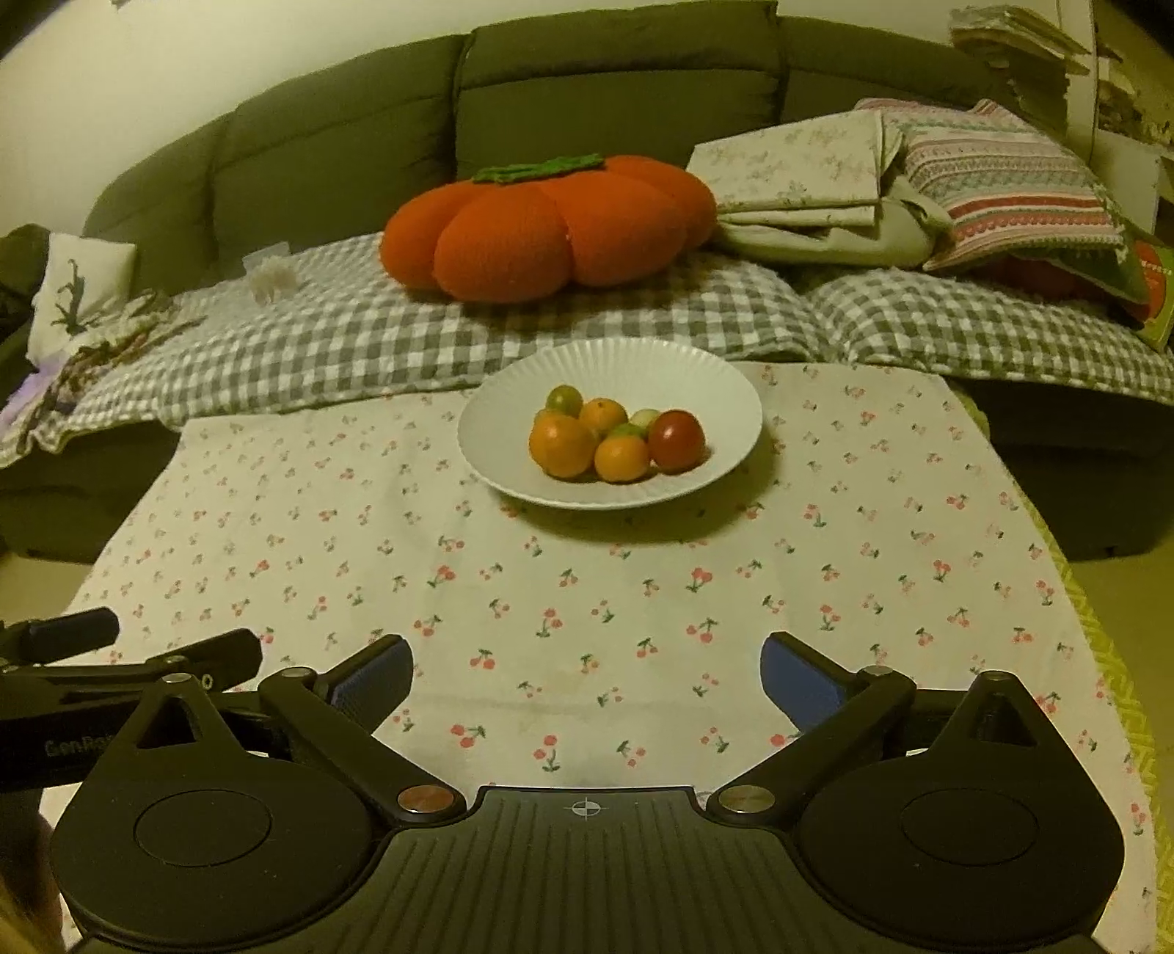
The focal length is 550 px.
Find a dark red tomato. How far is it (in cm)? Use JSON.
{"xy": [674, 435], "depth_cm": 33.1}
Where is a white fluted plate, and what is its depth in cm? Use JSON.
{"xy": [637, 372], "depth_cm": 43.9}
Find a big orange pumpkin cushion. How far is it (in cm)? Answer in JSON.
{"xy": [511, 233], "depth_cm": 43.3}
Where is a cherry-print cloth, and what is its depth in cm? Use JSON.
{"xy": [580, 647], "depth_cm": 28.3}
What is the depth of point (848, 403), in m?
0.411
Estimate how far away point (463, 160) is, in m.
0.845
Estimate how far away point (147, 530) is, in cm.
39.6
